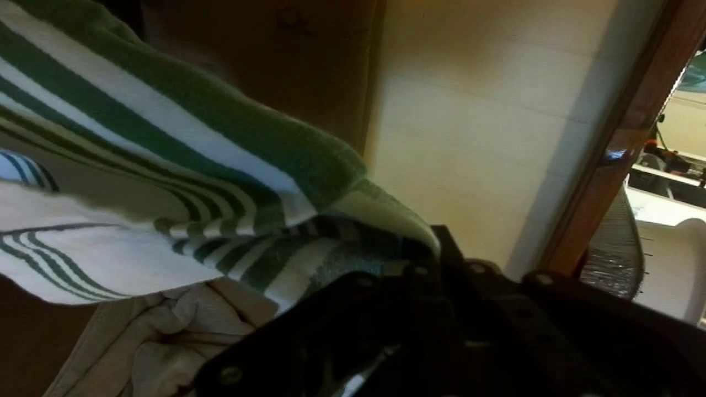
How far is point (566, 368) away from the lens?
0.08 meters

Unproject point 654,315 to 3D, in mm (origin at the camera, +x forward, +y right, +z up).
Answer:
(104, 77, -29)

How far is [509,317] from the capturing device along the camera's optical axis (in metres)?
0.10

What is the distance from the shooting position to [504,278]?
12.4 centimetres

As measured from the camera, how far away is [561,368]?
0.08 m

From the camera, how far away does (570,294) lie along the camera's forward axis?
112mm

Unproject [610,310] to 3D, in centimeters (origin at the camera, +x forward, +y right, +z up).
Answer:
(10.5, 6.6, -2.9)

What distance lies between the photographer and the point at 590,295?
0.11 m

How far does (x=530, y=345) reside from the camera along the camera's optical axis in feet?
0.28

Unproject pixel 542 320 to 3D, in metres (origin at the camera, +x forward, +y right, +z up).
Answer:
(0.095, 0.044, -0.028)

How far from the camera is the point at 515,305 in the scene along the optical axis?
0.330 ft

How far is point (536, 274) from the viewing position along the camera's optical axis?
123 millimetres
